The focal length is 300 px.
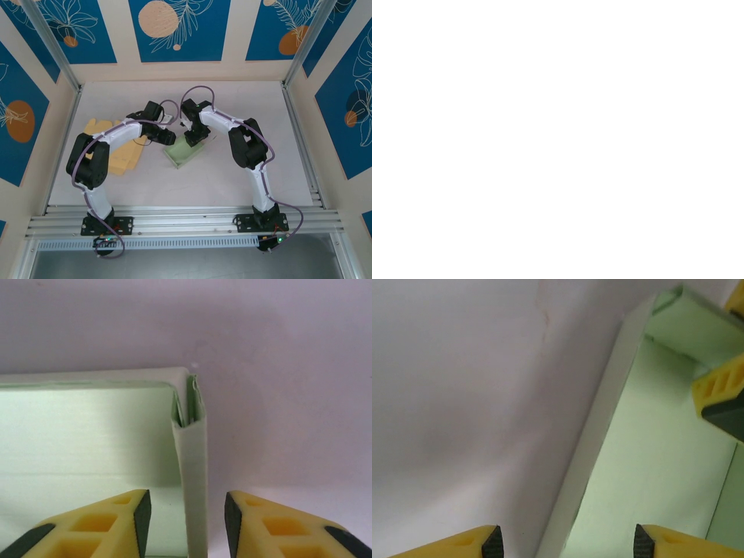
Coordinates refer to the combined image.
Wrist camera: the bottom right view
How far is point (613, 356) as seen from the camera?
5.99 inches

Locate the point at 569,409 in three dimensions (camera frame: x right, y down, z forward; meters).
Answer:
(0.006, -0.005, 0.152)

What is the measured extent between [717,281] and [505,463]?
16.2 cm

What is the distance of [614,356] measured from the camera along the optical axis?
5.93 inches

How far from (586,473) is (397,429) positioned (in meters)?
0.084

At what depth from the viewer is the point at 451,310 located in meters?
0.136

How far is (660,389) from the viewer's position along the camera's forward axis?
0.167 m

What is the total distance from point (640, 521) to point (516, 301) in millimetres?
132

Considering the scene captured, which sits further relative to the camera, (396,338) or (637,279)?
(637,279)

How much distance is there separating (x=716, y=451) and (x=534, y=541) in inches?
4.71

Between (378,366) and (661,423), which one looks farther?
(661,423)

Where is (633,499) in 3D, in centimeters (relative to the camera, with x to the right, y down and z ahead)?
(4.1, 4.5, 16.3)

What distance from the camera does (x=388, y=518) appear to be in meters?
0.129

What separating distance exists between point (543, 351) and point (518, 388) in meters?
0.022

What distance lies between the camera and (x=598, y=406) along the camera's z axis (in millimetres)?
146

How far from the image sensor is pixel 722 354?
0.500 ft

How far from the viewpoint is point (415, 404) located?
13.2cm

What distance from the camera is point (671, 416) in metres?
0.169

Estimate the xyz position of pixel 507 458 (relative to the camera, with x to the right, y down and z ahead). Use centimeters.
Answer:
(-2.4, 1.9, 14.4)

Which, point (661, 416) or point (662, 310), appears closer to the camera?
point (662, 310)
